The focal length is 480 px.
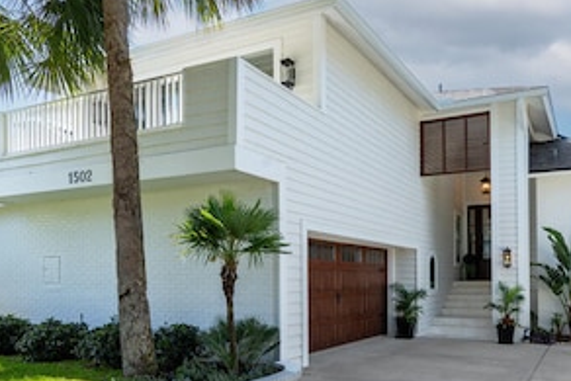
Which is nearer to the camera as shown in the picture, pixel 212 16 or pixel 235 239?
pixel 235 239

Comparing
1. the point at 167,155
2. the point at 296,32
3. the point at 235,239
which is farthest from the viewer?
the point at 296,32

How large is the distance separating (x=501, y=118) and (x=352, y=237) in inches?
220

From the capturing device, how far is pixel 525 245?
11461 mm

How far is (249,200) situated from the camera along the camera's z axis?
8045 mm

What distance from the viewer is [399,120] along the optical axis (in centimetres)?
1234

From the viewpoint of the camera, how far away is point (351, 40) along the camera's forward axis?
32.8 feet

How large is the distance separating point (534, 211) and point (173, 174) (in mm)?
10049

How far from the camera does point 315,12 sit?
29.7 feet

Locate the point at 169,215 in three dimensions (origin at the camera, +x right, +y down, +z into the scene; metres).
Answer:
(-1.87, 0.55, 8.84)

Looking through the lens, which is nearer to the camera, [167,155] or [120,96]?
[120,96]

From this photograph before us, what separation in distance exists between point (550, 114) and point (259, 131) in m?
10.2

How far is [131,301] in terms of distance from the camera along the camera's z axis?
5.95m

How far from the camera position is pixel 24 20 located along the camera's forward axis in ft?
27.5

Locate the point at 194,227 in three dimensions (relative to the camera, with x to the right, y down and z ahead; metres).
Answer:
(-1.01, 0.51, 6.08)

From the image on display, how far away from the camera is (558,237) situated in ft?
36.6

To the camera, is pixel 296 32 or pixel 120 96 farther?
pixel 296 32

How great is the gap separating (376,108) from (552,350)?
6.74 metres

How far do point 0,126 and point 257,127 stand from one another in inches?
212

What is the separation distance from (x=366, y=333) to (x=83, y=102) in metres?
7.54

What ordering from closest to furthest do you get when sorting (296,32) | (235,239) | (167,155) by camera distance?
1. (235,239)
2. (167,155)
3. (296,32)

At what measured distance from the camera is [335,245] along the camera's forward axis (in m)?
10.5

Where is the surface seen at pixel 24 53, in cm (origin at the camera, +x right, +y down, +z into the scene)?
(-385, -195, 882)
